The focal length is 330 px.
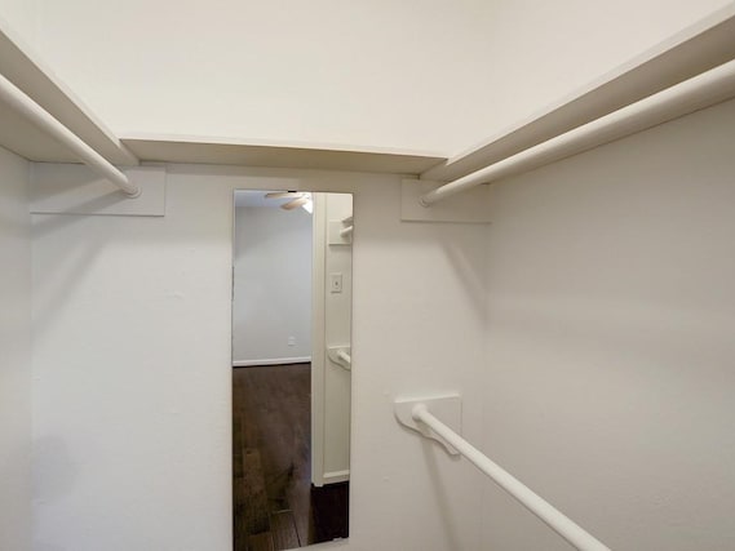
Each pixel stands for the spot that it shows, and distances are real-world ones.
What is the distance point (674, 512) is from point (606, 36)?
3.01 ft

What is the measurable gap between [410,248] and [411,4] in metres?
0.74

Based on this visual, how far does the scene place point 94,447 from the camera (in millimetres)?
798

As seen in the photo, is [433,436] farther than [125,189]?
Yes

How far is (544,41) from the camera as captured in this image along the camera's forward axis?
90 cm

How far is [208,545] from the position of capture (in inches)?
33.9

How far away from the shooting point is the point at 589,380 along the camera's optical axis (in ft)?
2.49

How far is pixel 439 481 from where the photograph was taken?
1055 mm

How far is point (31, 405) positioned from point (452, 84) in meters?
1.44

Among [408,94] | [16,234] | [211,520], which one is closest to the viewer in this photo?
[16,234]

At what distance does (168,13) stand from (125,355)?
0.88 meters

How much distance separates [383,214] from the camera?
990 millimetres

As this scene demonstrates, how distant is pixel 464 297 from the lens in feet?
3.50

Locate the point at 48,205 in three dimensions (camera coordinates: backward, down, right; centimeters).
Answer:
(-75, -17, -76)

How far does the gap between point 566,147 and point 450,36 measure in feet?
2.40

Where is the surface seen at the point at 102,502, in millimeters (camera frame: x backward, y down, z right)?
(-801, 571, -666)

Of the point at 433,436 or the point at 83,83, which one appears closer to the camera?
the point at 83,83

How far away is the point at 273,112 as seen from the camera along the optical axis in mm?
900

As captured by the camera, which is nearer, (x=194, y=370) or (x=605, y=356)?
(x=605, y=356)

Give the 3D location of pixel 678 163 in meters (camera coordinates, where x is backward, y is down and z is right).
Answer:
(-0.61, -0.19, 0.54)

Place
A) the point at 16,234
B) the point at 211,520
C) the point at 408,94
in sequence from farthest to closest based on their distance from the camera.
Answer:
the point at 408,94
the point at 211,520
the point at 16,234

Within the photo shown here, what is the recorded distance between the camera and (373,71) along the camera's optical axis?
0.98 m

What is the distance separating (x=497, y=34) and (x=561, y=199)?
2.03 feet
